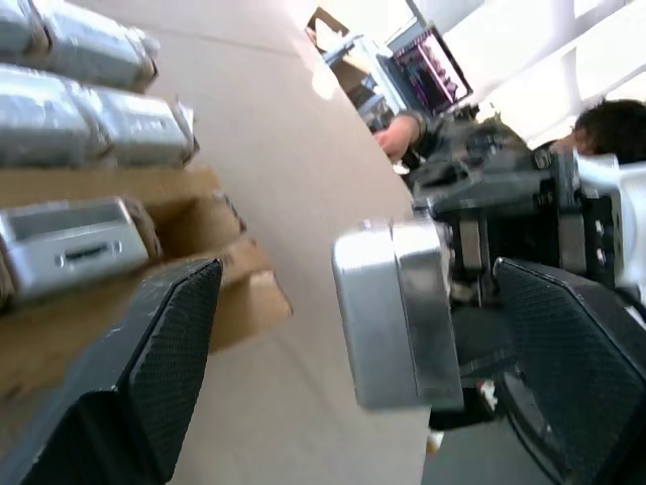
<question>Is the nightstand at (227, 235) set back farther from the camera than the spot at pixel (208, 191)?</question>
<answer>I can't see the nightstand here.</answer>
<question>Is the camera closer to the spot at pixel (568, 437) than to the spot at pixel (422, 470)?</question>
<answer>Yes</answer>
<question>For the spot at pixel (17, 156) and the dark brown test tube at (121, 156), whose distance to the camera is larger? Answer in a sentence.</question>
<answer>I don't see a dark brown test tube.</answer>
